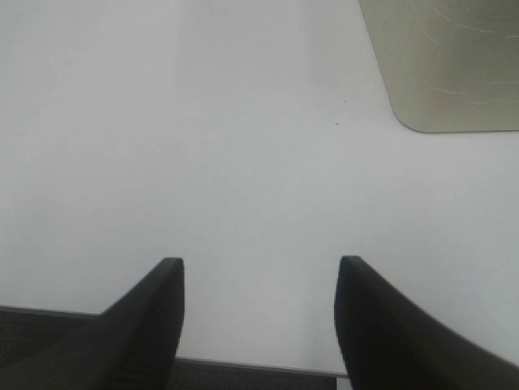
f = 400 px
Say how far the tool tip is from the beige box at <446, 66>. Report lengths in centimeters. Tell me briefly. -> 29.8 cm.
